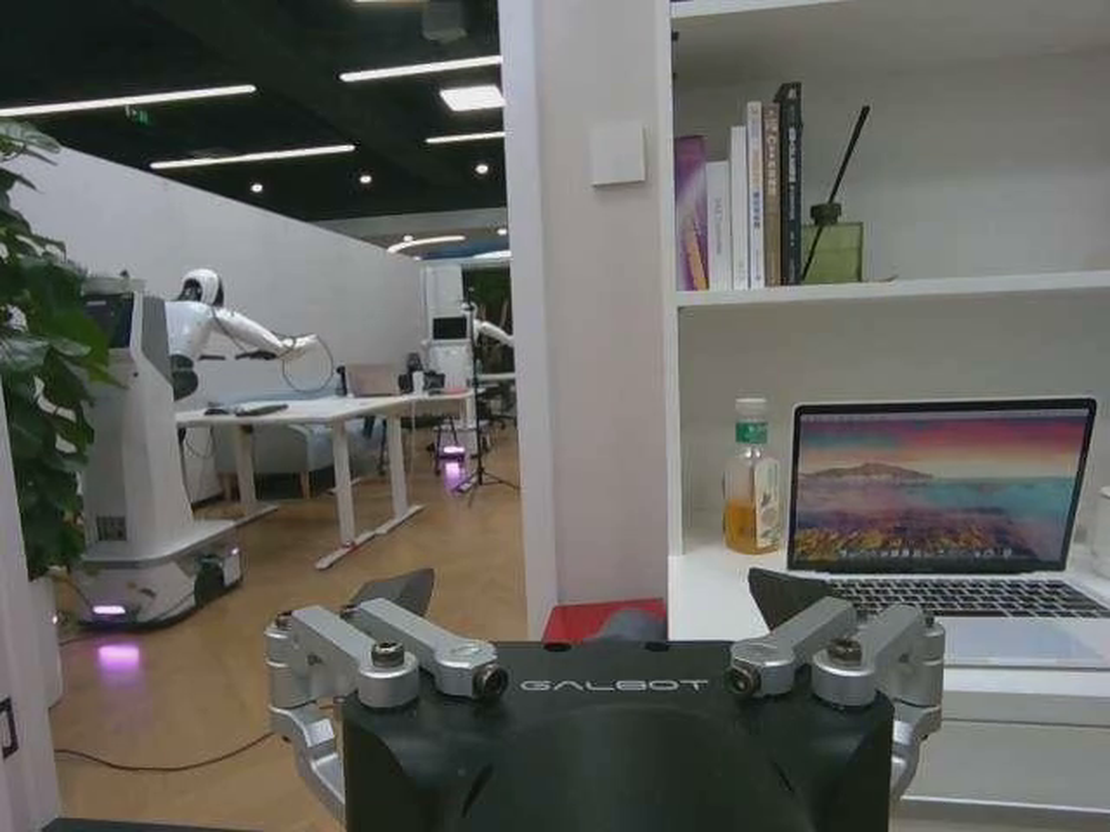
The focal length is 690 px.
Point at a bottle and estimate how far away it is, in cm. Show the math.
Pixel: (753, 486)
Endpoints: (752, 399), (752, 553)
Apparent size = 553 - 399 = 154 px
Physical size ≈ 20.1 cm
Distance from the camera = focal length * physical size / apparent size = 690 * 20.1 / 154 = 90.1 cm
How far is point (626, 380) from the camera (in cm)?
112.9
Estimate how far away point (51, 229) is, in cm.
346.6
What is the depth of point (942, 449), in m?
0.72
